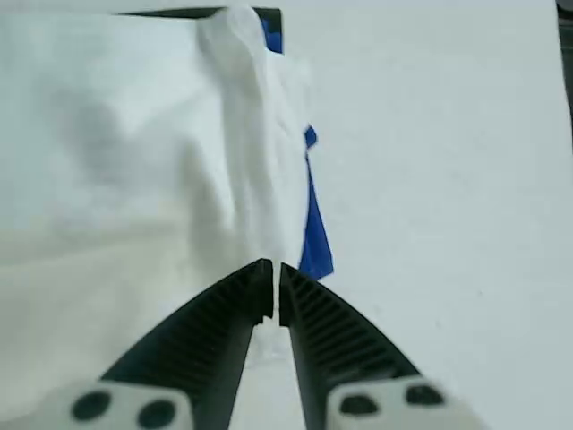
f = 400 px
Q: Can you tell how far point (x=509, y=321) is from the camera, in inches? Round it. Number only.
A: 12
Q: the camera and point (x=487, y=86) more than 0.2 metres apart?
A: Yes
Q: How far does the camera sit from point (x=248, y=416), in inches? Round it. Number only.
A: 9
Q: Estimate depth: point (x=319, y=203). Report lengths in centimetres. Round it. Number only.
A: 26
